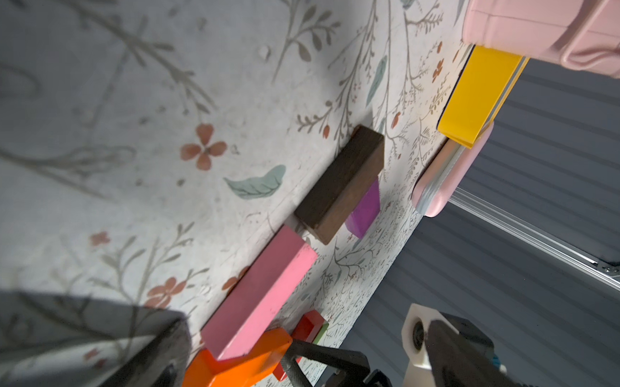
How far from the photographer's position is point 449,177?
335 millimetres

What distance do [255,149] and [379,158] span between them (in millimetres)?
79

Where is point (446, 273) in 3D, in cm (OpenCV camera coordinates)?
(41.1, 22.5, 72.0)

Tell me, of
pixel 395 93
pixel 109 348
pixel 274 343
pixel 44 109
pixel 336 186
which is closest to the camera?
pixel 44 109

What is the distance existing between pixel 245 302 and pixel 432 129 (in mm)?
262

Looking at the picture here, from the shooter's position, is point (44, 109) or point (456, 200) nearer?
point (44, 109)

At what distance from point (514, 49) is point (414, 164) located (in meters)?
0.134

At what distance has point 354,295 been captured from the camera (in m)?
0.428

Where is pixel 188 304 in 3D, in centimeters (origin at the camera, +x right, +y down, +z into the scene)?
(-4.7, 4.0, 9.3)

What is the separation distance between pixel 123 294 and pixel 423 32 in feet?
0.578

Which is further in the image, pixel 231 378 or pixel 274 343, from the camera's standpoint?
pixel 274 343

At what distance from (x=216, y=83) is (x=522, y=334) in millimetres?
882

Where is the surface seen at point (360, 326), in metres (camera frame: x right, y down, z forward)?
(0.155, 0.378, 0.723)

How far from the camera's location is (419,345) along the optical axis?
165mm

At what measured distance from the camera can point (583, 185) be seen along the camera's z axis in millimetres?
492

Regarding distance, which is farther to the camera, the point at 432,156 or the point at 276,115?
the point at 432,156

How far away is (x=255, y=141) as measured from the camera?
0.260ft

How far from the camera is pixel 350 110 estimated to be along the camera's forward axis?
0.117 m

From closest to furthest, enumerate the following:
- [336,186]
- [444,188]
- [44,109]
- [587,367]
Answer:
[44,109]
[336,186]
[444,188]
[587,367]

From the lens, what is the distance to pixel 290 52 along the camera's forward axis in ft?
0.241

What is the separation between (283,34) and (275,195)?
5.6cm

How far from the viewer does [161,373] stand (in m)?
0.077

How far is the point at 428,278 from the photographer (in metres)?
0.727
